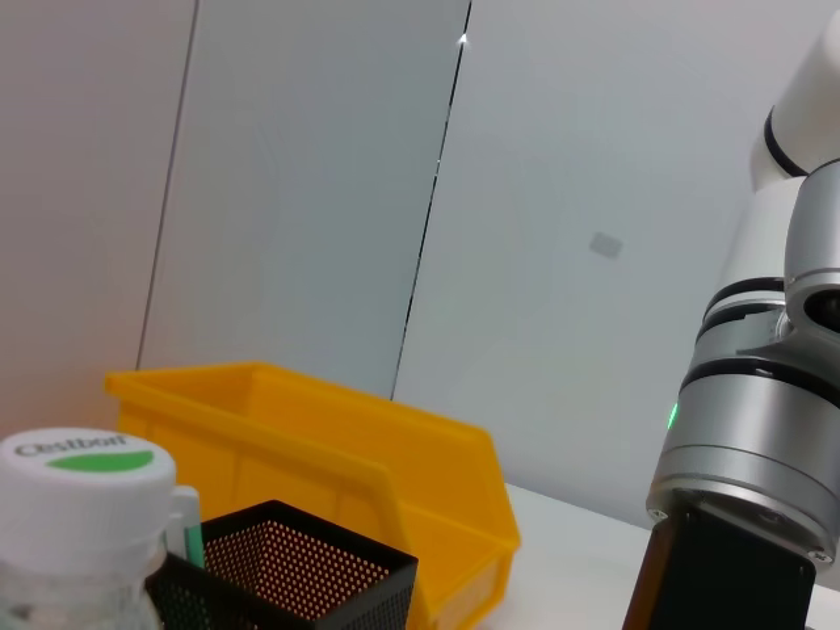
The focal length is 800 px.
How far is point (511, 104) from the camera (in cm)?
86.9
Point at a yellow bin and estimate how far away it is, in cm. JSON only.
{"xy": [255, 432], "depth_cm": 41.1}
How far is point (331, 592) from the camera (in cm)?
32.3
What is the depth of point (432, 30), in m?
0.822
